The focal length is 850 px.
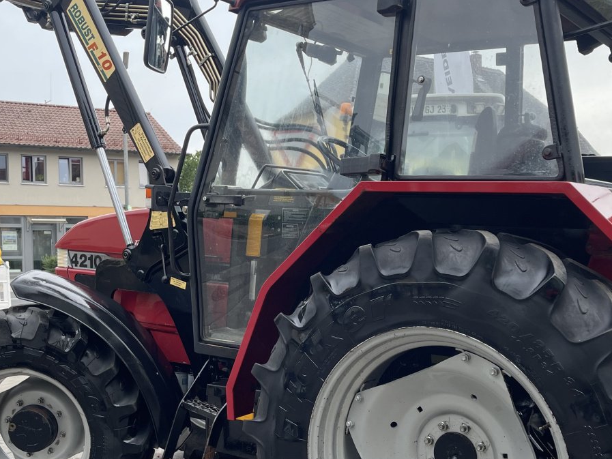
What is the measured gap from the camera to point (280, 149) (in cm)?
353

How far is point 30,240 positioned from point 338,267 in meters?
36.3

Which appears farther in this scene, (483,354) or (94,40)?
(94,40)

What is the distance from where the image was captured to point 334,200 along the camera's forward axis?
3.36 m

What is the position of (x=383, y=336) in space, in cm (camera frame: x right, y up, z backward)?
(25, -34, -272)

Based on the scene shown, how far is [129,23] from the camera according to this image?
5026mm

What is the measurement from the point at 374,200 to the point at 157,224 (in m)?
1.46

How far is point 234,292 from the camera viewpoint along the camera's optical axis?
12.3ft

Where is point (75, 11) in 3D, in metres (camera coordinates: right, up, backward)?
(-1.15, 1.08, -4.37)

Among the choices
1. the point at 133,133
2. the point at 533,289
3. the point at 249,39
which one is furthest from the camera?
the point at 133,133

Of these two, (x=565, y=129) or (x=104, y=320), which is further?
(x=104, y=320)

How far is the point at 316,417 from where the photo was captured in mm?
2842

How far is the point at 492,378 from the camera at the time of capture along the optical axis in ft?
9.09

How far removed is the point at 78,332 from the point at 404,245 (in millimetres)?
1816

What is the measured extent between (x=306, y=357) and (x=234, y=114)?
128 cm

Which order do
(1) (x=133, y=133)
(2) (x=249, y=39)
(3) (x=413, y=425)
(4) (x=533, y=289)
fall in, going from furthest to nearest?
(1) (x=133, y=133) → (2) (x=249, y=39) → (3) (x=413, y=425) → (4) (x=533, y=289)

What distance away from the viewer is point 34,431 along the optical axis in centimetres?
399

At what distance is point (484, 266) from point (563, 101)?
68 cm

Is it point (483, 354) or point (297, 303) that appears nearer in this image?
point (483, 354)

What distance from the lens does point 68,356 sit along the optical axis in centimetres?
382

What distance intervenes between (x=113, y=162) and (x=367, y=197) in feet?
103

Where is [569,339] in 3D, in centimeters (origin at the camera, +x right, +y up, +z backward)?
(75, -32, -241)

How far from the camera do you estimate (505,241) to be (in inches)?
107
